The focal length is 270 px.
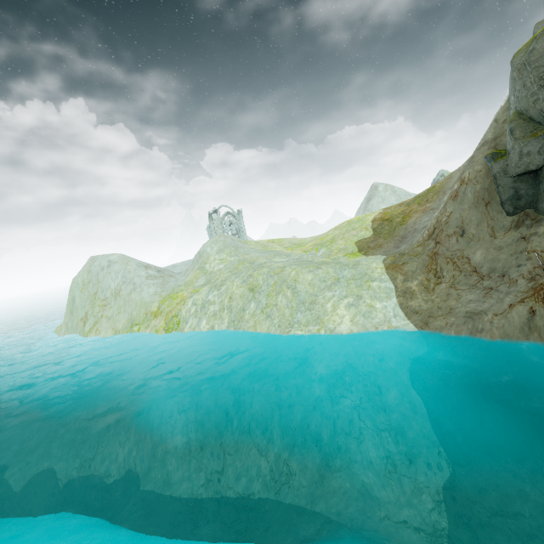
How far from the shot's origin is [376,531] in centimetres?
942

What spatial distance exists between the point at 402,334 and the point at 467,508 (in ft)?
23.4

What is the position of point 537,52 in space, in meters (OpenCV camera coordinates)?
(12.02, -9.94, 12.30)

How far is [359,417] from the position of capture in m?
12.6

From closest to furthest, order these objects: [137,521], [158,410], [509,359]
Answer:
[509,359] → [137,521] → [158,410]

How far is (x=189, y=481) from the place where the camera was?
47.9 feet

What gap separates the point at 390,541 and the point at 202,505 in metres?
9.26

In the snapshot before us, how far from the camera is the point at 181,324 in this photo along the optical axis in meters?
24.0

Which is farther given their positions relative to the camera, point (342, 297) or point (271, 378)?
point (342, 297)

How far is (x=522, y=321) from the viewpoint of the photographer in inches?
453

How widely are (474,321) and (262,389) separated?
11.5m

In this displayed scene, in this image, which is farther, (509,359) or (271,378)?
(271,378)

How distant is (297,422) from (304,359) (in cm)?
330

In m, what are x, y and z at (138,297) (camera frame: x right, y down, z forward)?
(-14.06, 2.74, 28.75)

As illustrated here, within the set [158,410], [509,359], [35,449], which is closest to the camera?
[509,359]

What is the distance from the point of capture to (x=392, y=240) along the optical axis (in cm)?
2464

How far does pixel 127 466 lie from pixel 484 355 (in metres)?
21.6

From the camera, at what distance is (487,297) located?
43.5 feet

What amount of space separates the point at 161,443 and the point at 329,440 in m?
10.4

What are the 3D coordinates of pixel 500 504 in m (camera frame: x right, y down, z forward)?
(8.22, 8.37, 9.80)

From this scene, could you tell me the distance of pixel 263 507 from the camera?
43.1ft

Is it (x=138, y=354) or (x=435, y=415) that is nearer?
(x=435, y=415)

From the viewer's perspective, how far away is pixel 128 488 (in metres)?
17.1
